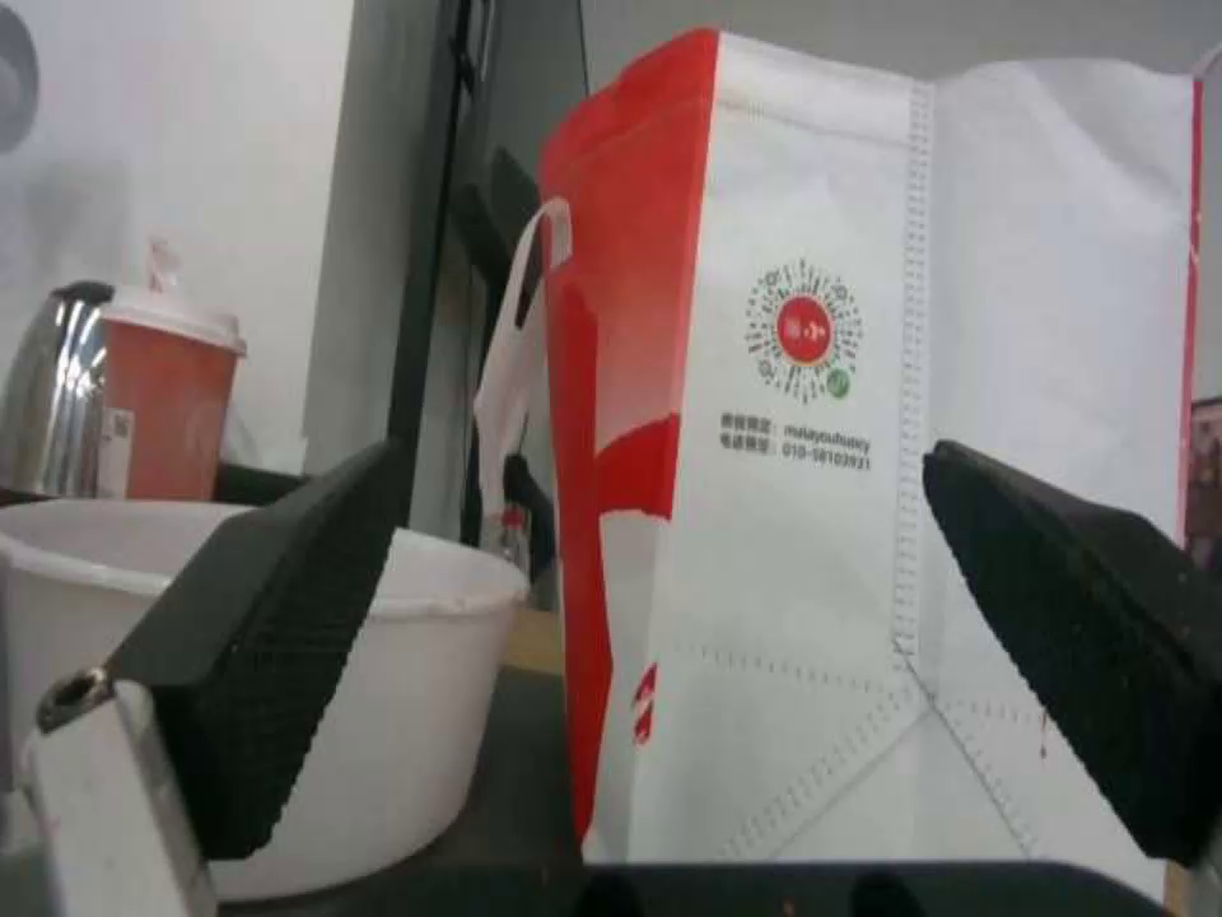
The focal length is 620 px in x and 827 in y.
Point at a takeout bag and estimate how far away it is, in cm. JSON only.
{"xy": [815, 422], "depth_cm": 27.8}
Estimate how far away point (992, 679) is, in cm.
26.5
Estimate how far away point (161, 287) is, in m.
0.462
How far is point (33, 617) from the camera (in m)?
0.231
